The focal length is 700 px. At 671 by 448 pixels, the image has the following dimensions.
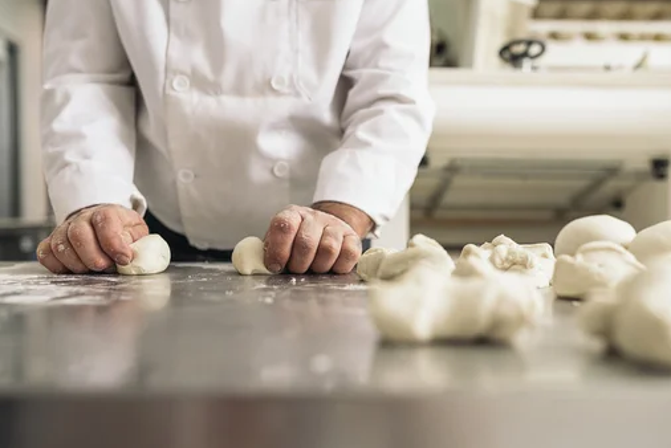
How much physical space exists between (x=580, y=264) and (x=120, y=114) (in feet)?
2.44

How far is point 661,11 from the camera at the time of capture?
230 centimetres

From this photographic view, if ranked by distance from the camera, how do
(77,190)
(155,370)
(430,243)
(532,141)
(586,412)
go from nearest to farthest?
(586,412) → (155,370) → (430,243) → (77,190) → (532,141)

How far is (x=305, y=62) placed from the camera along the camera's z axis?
0.97m

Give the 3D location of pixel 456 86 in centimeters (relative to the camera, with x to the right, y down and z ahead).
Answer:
(28, -31, 157)

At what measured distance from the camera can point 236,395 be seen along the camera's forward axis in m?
0.24

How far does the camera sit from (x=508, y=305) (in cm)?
31

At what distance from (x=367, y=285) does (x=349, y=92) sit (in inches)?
18.7

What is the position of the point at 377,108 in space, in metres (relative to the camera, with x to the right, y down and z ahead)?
(0.06, -0.16, 0.94)

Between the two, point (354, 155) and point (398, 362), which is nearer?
point (398, 362)

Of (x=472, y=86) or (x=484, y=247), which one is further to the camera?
(x=472, y=86)

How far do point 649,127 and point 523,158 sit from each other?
28 cm

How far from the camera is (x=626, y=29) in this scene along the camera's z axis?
2.16 m

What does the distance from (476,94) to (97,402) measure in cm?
143

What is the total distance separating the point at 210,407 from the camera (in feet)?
0.77

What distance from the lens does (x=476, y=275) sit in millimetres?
402

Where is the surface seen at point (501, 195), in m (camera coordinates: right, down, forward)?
(0.42, -0.07, 1.73)

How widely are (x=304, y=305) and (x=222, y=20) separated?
615 millimetres

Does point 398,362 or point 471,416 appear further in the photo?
point 398,362

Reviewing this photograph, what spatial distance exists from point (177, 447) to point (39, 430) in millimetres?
47

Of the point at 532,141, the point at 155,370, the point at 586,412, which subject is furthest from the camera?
the point at 532,141

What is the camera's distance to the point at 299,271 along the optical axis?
27.2 inches

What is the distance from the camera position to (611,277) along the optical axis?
1.47 ft
